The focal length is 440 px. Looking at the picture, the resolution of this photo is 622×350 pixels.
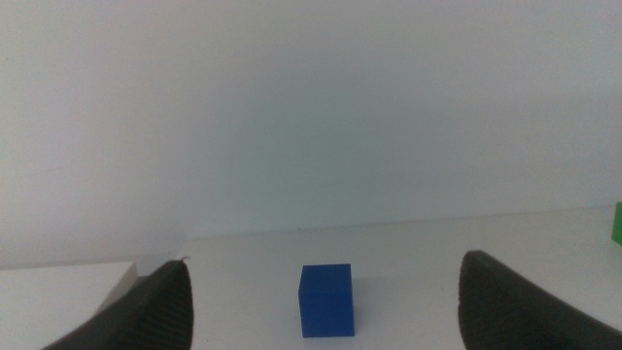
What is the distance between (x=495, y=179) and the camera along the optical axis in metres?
0.64

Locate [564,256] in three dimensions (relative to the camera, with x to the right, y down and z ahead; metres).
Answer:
(0.307, 0.098, 0.535)

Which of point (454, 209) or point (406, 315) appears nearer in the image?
point (406, 315)

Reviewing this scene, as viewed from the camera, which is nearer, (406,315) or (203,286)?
(406,315)

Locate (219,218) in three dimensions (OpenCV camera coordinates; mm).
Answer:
(-135, 64, 654)

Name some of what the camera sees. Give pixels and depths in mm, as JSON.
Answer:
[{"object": "blue cube", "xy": [326, 300], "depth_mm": 413}]

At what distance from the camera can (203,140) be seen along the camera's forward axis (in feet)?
2.02

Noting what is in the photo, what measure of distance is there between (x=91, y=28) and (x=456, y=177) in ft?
1.74

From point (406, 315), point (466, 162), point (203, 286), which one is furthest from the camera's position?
point (466, 162)

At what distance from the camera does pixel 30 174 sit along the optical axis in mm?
630

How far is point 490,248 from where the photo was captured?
1.863ft

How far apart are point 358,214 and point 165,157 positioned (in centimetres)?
28.9

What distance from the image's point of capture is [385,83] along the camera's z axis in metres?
0.59

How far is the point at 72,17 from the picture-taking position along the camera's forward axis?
1.847ft

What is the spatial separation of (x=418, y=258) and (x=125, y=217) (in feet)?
1.38

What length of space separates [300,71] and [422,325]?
1.133 feet

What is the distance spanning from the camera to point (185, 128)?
61.0 centimetres

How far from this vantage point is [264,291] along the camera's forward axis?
521mm
